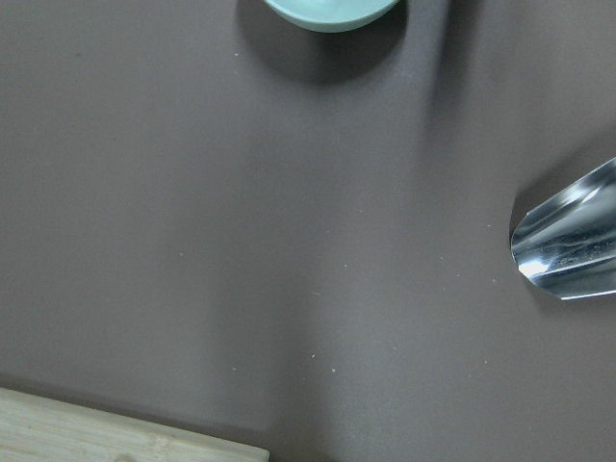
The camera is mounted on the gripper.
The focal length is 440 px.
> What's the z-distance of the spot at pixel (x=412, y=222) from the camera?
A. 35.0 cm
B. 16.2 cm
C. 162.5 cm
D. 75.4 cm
A
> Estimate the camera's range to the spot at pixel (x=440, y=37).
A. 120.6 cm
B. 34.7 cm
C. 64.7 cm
B
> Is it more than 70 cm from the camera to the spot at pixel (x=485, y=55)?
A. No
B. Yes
A
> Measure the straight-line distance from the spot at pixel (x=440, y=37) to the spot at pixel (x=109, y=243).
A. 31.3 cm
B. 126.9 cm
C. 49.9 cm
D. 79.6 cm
A
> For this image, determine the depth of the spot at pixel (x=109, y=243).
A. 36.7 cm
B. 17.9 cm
A
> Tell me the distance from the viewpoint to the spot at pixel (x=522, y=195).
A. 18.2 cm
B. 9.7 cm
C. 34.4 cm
C
